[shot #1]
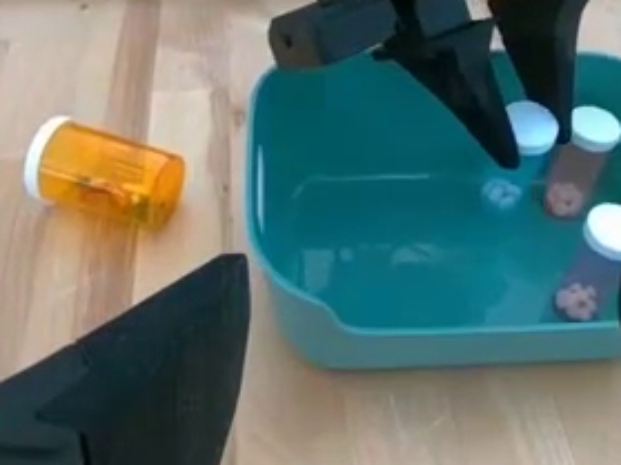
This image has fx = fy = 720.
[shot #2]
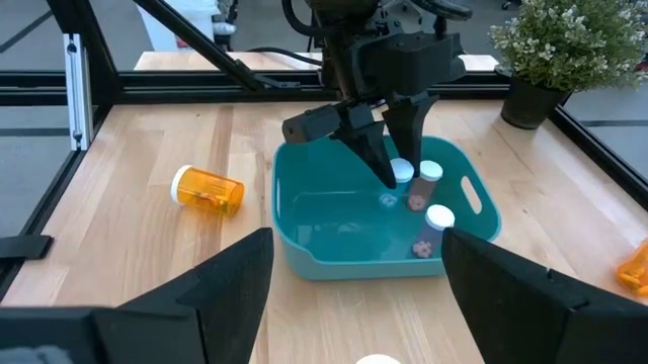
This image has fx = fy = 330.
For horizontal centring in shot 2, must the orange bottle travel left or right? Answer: Right.
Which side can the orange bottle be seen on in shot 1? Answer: Left.
